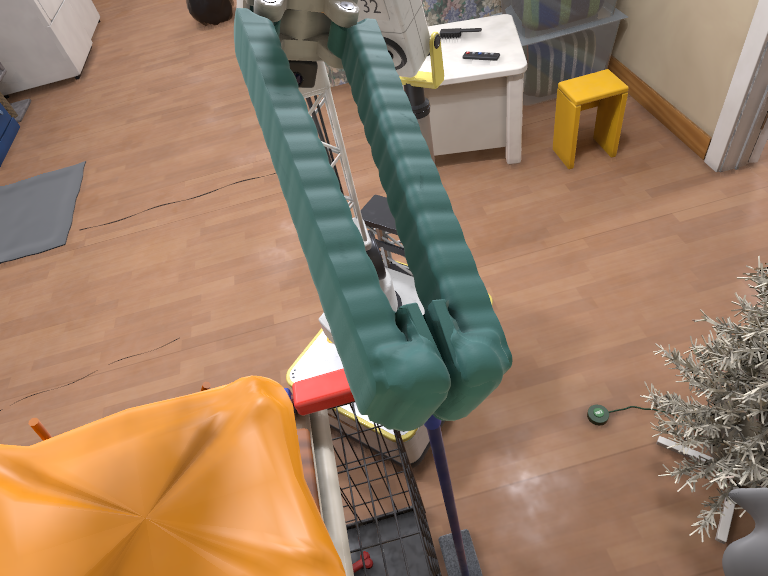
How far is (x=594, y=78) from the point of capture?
253.8cm

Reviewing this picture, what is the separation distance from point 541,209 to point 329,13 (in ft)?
7.751

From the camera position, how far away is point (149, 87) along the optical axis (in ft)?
13.964

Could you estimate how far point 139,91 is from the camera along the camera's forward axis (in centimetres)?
423.9

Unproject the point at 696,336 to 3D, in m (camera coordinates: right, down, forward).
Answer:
(1.174, 0.182, 1.984)

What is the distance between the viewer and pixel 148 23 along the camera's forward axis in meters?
5.246

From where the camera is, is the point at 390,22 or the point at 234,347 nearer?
the point at 390,22

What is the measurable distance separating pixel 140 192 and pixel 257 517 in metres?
3.174

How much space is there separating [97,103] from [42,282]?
6.698 feet

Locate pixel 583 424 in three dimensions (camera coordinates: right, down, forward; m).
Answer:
(0.694, 0.475, 1.836)

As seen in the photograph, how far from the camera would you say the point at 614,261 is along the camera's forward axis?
228.5 centimetres

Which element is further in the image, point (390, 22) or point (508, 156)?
point (508, 156)

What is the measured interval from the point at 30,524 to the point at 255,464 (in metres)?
0.204

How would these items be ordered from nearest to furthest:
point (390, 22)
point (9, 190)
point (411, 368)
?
point (411, 368) → point (390, 22) → point (9, 190)

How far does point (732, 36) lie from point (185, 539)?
2.732 m

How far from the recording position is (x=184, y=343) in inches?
94.25

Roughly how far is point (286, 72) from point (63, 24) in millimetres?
5427

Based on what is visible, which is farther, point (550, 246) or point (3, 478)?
point (550, 246)

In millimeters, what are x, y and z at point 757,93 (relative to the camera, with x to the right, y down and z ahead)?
(1580, -823, 2234)

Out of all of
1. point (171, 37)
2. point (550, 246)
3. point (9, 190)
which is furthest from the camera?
point (171, 37)

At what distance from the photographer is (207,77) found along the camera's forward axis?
13.764 feet

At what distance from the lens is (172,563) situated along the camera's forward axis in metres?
0.485

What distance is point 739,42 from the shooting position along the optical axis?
220.6 centimetres
